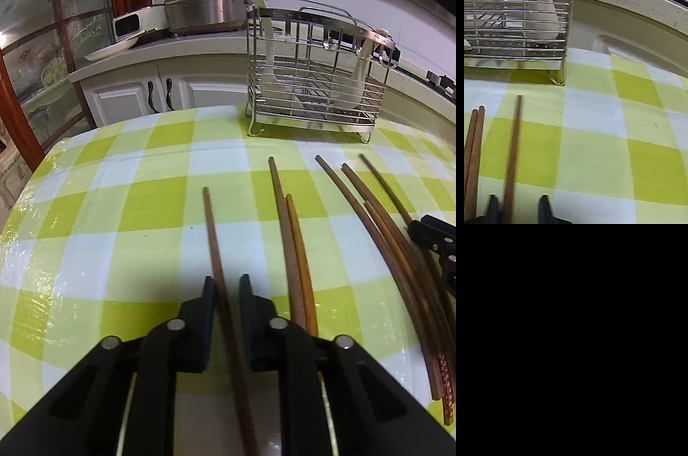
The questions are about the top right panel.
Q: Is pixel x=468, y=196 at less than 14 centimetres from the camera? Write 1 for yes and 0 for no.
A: 1
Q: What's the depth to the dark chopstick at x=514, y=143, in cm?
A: Somewhere near 15.5 centimetres.
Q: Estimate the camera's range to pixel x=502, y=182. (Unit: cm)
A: It's roughly 12.9 centimetres from the lens.
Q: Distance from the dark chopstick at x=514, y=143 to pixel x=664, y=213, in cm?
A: Around 12.2 centimetres, point to point.
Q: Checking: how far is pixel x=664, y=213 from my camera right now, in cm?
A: Its depth is about 13.7 centimetres.
